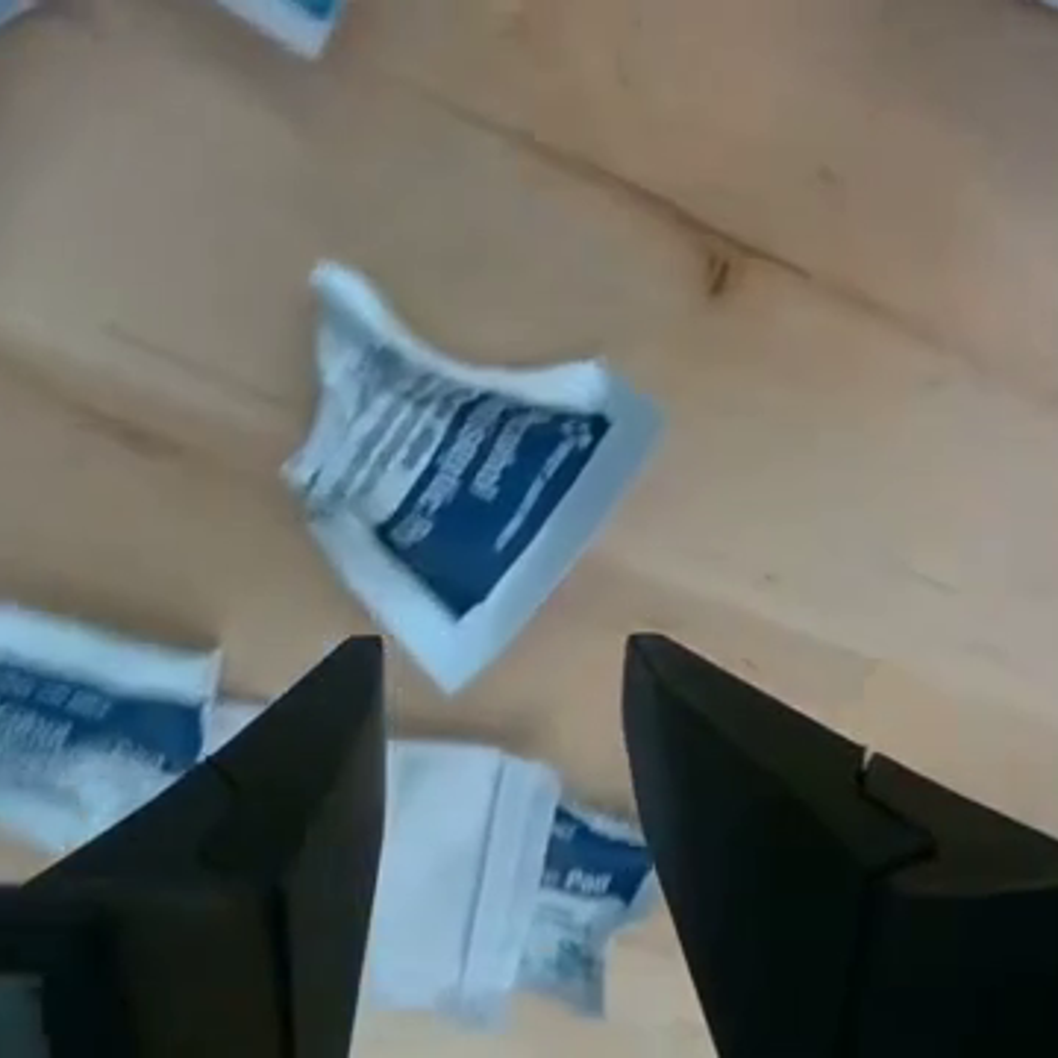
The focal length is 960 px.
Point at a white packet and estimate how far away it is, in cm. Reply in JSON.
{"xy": [462, 468], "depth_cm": 12.2}
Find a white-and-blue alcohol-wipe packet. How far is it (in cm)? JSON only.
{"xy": [39, 709], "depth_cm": 14.1}
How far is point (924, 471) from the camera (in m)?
0.12
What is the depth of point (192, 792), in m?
0.07
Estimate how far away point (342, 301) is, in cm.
11.4
